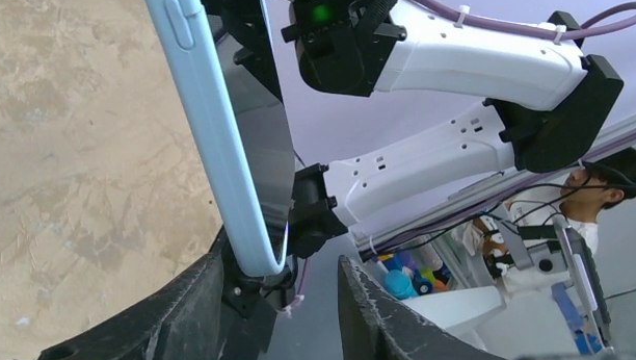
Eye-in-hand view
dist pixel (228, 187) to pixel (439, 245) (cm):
136.3
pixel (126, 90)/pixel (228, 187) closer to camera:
pixel (228, 187)
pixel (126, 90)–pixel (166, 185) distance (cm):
12.8
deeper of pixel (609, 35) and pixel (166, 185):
pixel (609, 35)
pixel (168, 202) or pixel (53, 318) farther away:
pixel (168, 202)
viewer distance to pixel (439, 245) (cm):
140.9
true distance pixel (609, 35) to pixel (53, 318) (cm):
79.0
